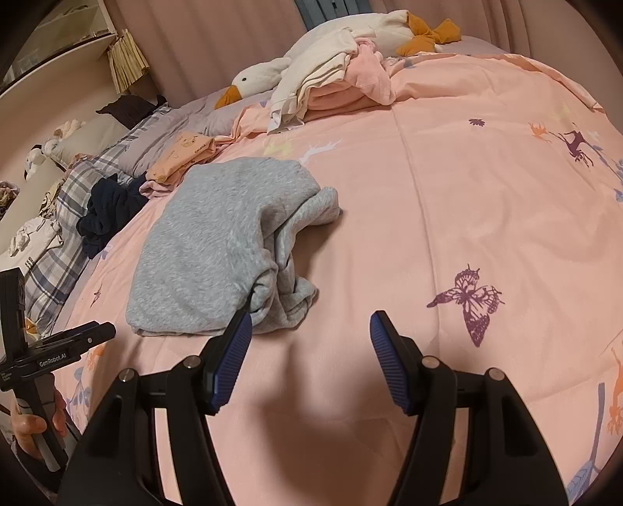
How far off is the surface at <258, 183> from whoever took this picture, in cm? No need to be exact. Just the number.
22
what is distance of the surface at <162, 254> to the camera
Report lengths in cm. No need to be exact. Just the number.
22
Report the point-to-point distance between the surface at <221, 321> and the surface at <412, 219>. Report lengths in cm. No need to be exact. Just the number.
18
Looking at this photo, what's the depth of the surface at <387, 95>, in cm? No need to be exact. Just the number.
35
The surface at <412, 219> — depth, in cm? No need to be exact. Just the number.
20
